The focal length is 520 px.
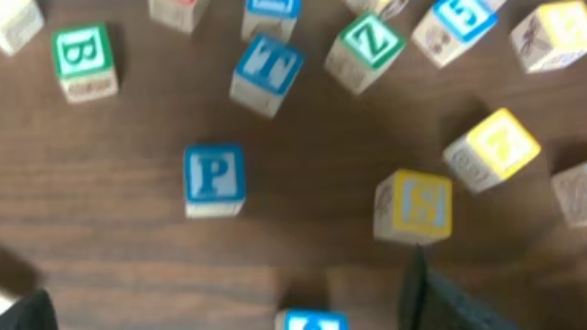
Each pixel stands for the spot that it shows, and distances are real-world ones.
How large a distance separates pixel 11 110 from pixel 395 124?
0.744ft

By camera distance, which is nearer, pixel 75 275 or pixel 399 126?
pixel 75 275

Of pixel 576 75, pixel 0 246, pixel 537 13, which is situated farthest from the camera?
pixel 576 75

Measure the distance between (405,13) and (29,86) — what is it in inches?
9.55

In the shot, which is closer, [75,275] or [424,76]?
[75,275]

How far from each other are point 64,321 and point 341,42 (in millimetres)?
212

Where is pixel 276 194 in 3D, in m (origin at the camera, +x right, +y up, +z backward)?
(-0.010, -0.016, -0.293)

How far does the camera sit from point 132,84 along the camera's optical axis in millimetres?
295

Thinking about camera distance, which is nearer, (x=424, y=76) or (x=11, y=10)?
(x=11, y=10)

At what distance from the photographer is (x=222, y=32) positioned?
0.317m

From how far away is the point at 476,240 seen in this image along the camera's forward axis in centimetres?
30.8

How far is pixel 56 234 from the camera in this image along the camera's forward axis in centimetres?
26.2

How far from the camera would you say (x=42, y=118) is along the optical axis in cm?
27.8

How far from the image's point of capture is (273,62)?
28.3cm

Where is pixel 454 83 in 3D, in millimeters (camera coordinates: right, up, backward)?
(99, 52, -338)

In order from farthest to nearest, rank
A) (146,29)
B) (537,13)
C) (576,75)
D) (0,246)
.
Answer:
(576,75) → (537,13) → (146,29) → (0,246)

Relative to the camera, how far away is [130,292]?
261 mm

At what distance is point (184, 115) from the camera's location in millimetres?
296

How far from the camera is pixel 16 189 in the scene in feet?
0.865

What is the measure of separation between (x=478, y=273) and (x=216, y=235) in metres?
0.145

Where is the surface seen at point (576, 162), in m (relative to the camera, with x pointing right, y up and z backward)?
(0.168, 0.002, -0.336)

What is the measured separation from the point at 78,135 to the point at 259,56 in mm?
112

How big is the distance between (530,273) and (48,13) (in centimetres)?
32.0
